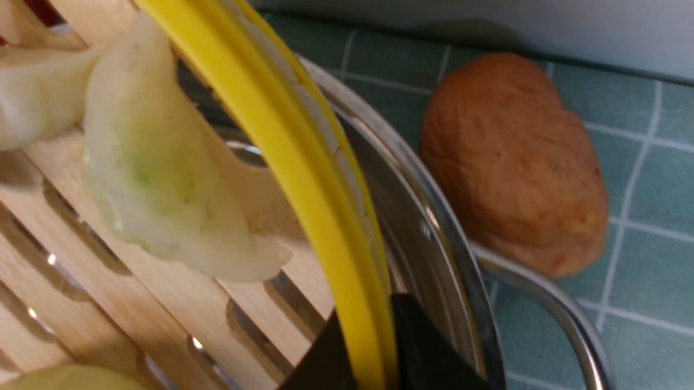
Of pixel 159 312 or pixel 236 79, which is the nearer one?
pixel 236 79

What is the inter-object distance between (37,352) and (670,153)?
26.1cm

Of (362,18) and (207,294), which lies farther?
(362,18)

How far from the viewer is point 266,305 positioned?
0.132 meters

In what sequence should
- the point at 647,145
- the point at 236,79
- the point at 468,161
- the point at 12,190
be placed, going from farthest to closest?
the point at 647,145 → the point at 468,161 → the point at 12,190 → the point at 236,79

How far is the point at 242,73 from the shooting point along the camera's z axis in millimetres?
62

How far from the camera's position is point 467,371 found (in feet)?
0.268

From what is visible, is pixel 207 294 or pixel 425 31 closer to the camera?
pixel 207 294

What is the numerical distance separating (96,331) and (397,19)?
191 mm

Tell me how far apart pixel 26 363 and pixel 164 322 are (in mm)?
47

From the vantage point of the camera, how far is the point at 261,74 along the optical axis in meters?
0.064

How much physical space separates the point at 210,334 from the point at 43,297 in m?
0.049

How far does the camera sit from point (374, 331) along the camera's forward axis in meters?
0.075

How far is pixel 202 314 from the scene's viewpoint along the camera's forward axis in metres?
0.137

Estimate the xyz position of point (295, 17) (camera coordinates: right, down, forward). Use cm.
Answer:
(-3.3, -9.8, 26.0)

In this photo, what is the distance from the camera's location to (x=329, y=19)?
0.258m

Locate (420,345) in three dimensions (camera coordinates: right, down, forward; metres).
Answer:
(0.011, 0.026, 0.090)

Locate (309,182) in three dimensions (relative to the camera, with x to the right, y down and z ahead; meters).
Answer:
(-0.007, -0.003, 0.067)

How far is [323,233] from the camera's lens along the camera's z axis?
70mm

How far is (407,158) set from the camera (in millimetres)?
167

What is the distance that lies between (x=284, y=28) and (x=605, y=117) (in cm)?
16.6

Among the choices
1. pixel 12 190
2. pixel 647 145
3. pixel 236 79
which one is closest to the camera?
pixel 236 79

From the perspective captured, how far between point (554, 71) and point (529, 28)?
0.080ft
